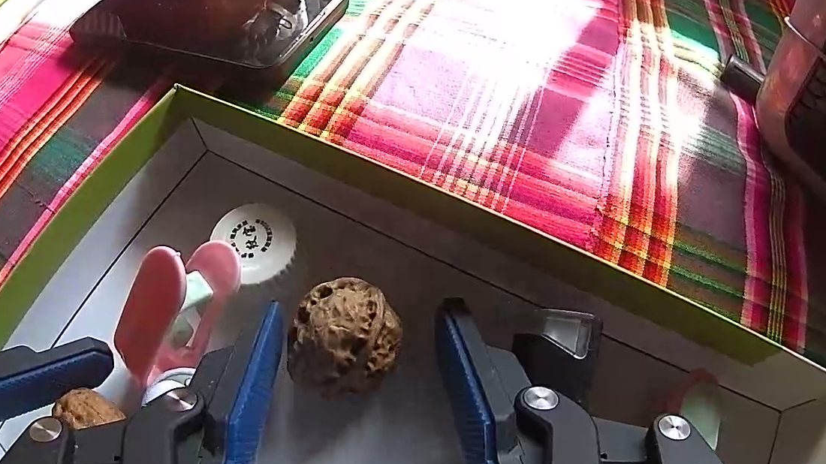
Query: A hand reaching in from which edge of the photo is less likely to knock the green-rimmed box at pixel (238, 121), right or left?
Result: right
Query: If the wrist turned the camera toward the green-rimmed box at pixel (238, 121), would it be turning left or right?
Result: left
